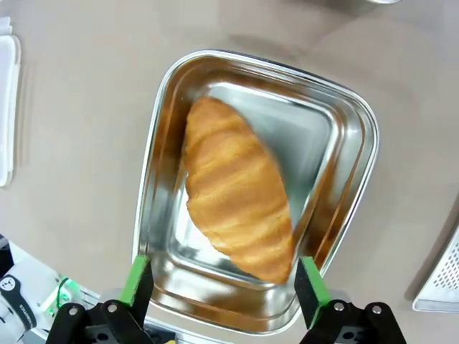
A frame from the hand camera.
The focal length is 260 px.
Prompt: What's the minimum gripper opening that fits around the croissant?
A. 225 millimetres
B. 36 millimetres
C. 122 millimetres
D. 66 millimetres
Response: D

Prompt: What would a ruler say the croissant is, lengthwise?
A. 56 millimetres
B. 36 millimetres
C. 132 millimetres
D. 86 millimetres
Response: C

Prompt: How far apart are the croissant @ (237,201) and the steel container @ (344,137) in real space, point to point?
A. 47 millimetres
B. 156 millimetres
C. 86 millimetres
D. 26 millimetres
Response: C

